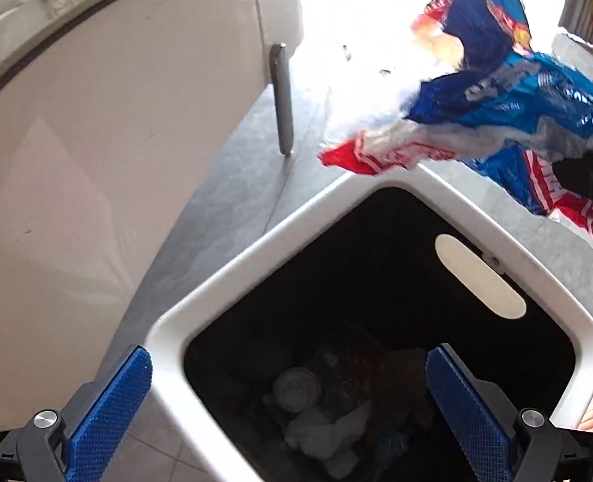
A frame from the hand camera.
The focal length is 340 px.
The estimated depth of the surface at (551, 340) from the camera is 151 millimetres.
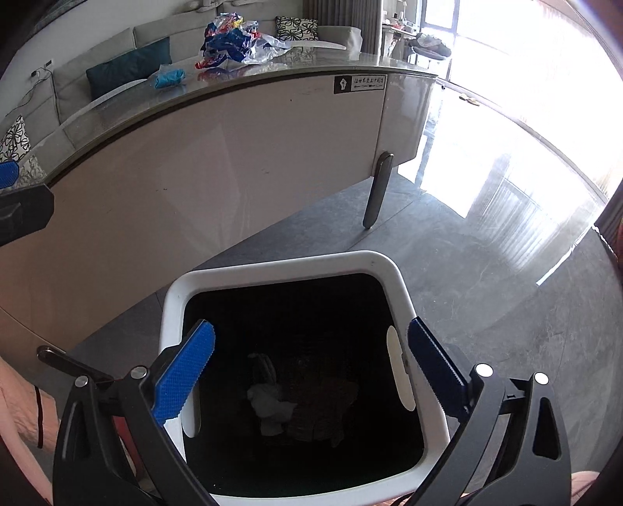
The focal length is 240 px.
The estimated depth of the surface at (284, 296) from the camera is 209 millimetres.
